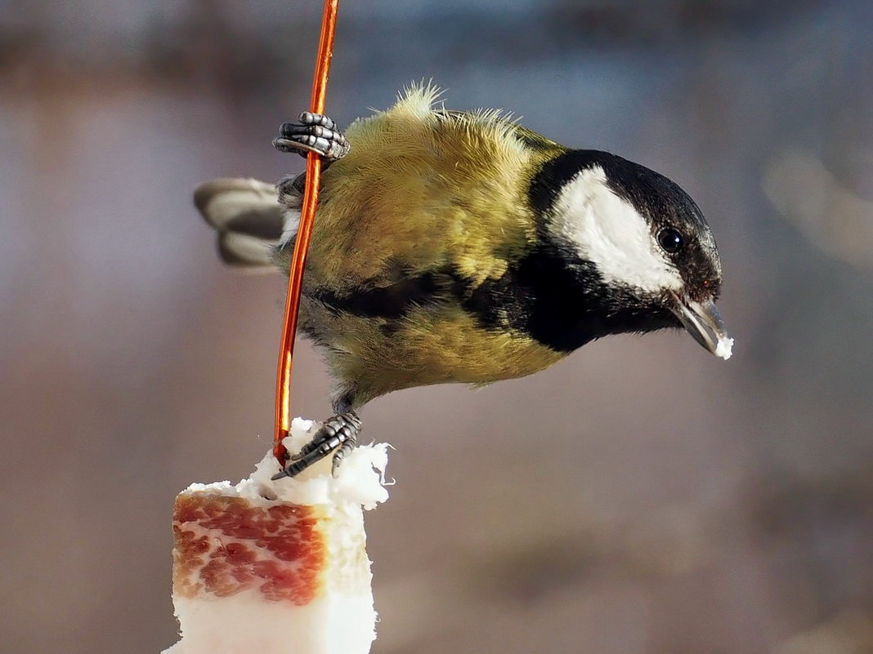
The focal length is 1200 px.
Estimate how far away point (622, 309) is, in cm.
16.1
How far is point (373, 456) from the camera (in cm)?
14.6
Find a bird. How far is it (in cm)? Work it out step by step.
Position in the image: (465, 249)
Opposite edges: (221, 245), (718, 258)
Apparent span = sqrt((718 - 221)^2 + (258 - 245)^2) = 497 px
Actual span ≈ 6.8 cm
Depth = focal length * actual span / apparent span = 1200 * 6.8 / 497 = 16.4 cm
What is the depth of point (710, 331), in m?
0.158
